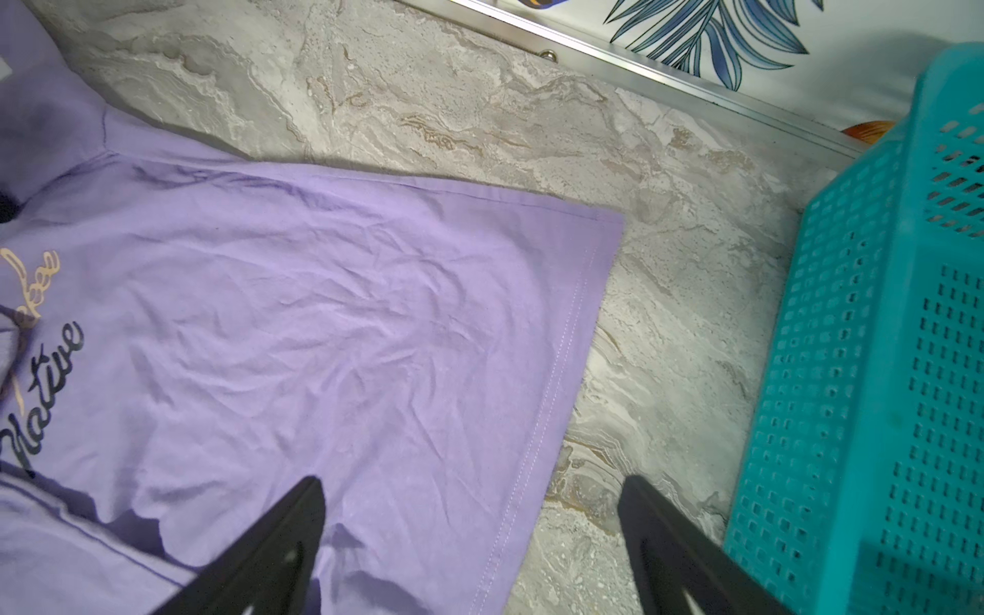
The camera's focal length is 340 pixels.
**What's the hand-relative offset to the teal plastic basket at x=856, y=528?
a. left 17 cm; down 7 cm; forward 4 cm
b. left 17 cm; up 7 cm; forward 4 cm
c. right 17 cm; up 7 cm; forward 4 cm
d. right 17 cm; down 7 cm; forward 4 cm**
d

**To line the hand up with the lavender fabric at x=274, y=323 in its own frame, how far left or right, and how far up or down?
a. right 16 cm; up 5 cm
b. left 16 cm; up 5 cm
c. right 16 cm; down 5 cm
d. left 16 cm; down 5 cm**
d

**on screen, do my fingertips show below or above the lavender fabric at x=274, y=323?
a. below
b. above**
a

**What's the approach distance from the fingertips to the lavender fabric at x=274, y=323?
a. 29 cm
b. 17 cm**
b

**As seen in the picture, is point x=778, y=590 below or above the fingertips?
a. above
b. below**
b

